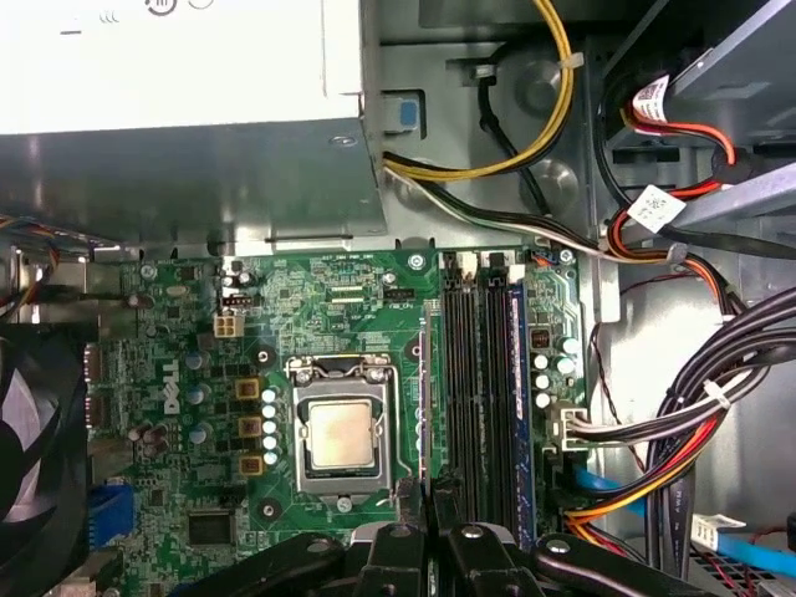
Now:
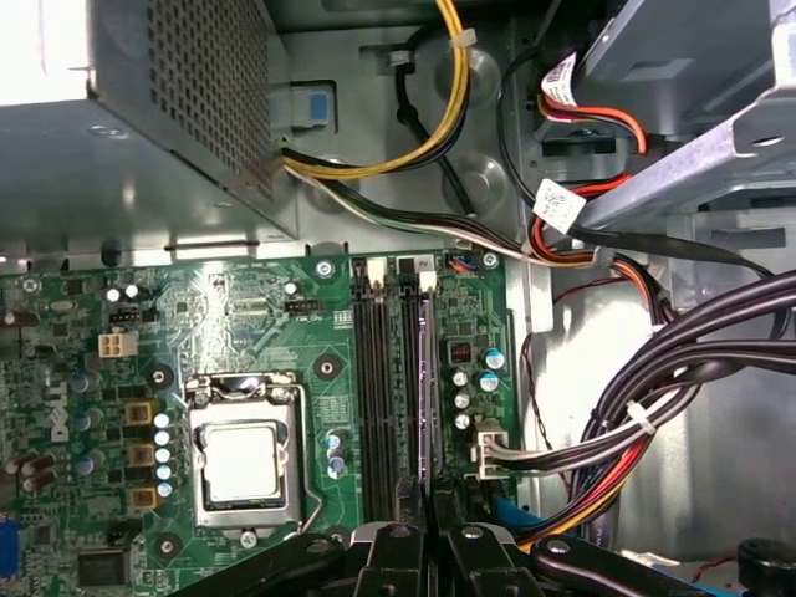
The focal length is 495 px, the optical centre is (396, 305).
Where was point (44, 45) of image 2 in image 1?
[325, 76]
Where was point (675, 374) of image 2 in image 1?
[745, 359]
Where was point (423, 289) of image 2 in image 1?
[511, 280]
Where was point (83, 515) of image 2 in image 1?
[193, 481]
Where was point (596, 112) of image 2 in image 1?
[686, 127]
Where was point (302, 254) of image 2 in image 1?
[393, 247]
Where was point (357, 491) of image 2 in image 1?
[443, 463]
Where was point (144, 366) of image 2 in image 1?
[249, 346]
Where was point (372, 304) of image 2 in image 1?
[461, 293]
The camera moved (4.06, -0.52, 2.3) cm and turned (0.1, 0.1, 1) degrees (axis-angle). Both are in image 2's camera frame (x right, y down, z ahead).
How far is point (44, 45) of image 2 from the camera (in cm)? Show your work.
Match in image 1: (325, 76)
Lens distortion: small
With the camera's turn undone = (325, 76) rotated by (-0.1, -0.1, -1) degrees = (320, 78)
Parallax in x = 320 - 44 = 276 px
Pixels from centre = 320 - 396 = -76 px
Depth = (focal length · move right - pixels from centre · move ahead) / parallax = (495 · 4.06 - (-76) · 2.3) / 276 = (2009.7 - (-174.8)) / 276 = 2184.5 / 276 = 7.9 cm
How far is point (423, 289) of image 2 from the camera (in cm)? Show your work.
Match in image 1: (511, 280)
Lens distortion: small
With the camera's turn undone = (511, 280) rotated by (-0.1, -0.1, -1) degrees = (510, 279)
Parallax in x = 510 - 423 = 87 px
Pixels from centre = 510 - 396 = 114 px
Depth = (focal length · move right - pixels from centre · move ahead) / parallax = (495 · 4.06 - 114 · 2.3) / 87 = (2009.7 - 262.2) / 87 = 1747.5 / 87 = 20.1 cm
